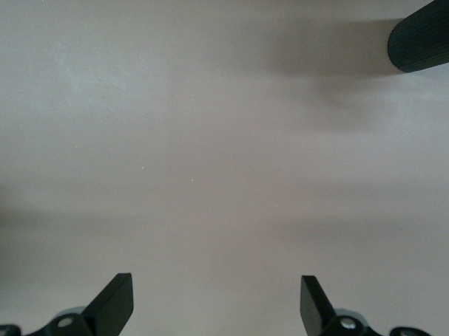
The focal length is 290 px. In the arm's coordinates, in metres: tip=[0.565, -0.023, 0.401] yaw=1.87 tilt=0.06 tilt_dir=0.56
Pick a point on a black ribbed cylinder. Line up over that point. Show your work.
Black ribbed cylinder: pixel (432, 37)
Spot straight below the gripper: (228, 173)
Offset right in the picture ≈ 0.290 m
Offset up in the picture ≈ 0.212 m
Picture right, in the arm's axes = (cos(yaw), sin(yaw)) = (cos(1.87), sin(1.87)) = (-0.295, 0.956)
Picture up, in the arm's axes = (-sin(yaw), cos(yaw)) = (-0.956, -0.295)
Move = offset right × picture right + offset up × picture up = 0.290 × (-0.295, 0.956) + 0.212 × (-0.956, -0.295) = (-0.288, 0.215) m
Goal = tip + move = (0.565, -0.023) + (-0.288, 0.215) = (0.277, 0.192) m
Distance to move = √((-0.288)² + 0.215²) = 0.359 m
Lined up to begin with (within 0.02 m)? 0.359 ≥ 0.02, so no
